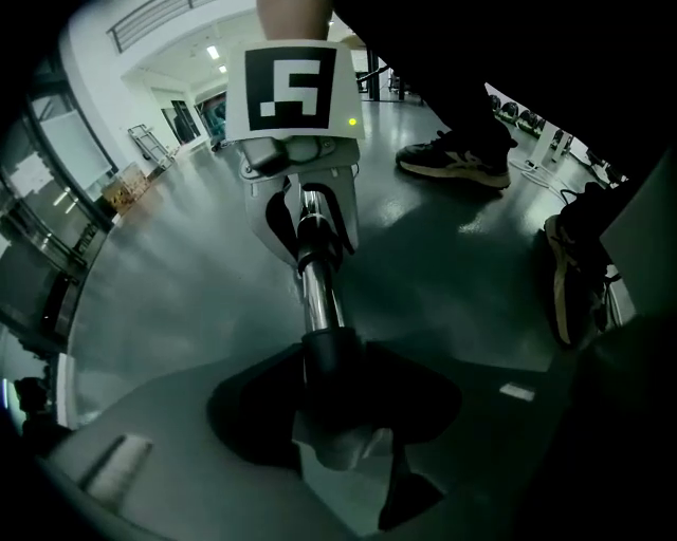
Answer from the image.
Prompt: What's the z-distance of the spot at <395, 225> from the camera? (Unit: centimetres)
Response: Around 25.8 centimetres

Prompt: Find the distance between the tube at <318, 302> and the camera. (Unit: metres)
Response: Around 0.120 metres

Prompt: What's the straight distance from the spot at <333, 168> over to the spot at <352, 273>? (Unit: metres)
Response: Around 0.134 metres

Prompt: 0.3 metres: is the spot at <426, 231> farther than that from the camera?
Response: Nope

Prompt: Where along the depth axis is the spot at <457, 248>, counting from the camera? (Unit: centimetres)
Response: Around 21.8 centimetres

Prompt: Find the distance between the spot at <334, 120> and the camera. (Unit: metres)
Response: Around 0.086 metres

